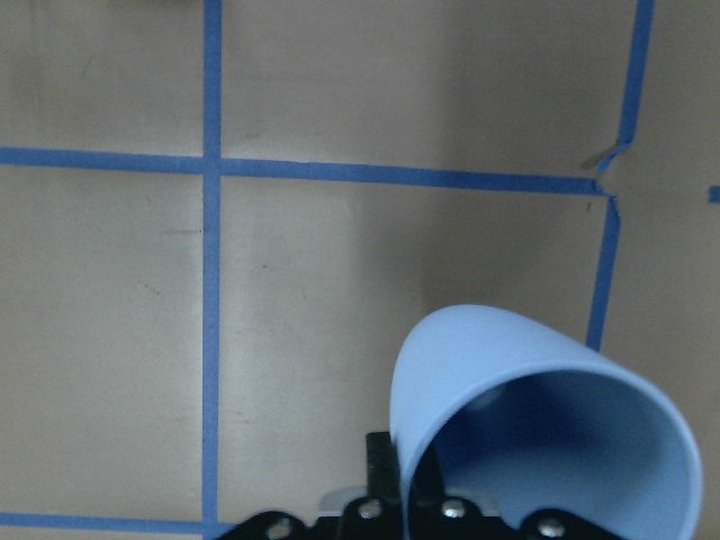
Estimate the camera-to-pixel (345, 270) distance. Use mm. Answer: Its depth is about 317 mm.
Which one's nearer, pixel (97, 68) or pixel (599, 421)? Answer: Pixel (599, 421), by the look of it.
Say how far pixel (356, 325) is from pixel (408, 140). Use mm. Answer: 116 mm
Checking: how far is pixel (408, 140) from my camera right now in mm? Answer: I'd estimate 302 mm.
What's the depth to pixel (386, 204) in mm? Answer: I'd estimate 309 mm.
